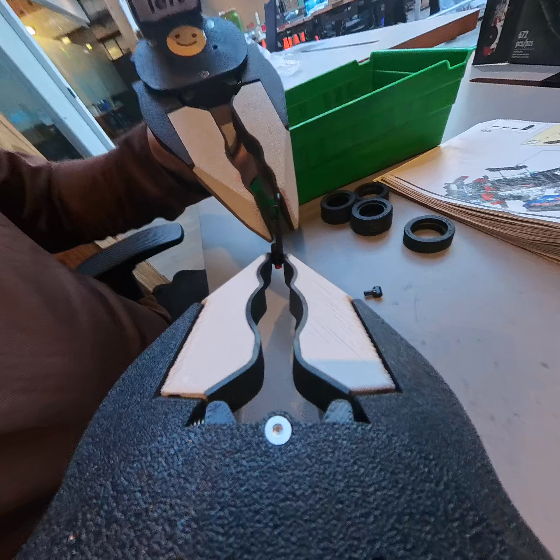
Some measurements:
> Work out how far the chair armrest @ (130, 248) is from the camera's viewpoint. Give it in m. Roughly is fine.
0.44 meters.
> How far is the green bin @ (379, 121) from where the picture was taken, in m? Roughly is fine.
0.29 meters.
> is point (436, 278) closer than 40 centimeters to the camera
Yes.
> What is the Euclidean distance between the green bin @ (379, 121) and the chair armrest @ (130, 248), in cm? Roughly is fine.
45 centimeters.
